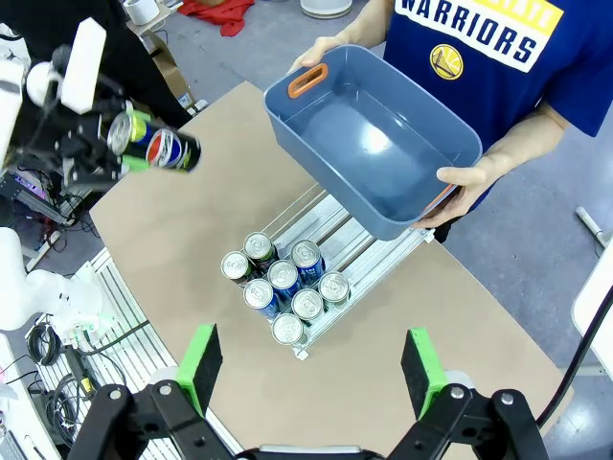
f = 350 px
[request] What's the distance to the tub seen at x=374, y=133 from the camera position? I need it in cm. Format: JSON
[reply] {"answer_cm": 55.3}
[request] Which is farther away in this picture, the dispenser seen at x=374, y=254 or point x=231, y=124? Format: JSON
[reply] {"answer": "point x=231, y=124"}
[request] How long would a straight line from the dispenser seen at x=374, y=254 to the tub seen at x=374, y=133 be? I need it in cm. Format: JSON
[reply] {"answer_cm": 26.6}
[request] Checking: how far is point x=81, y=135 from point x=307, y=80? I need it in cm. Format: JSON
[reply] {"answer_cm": 36.6}
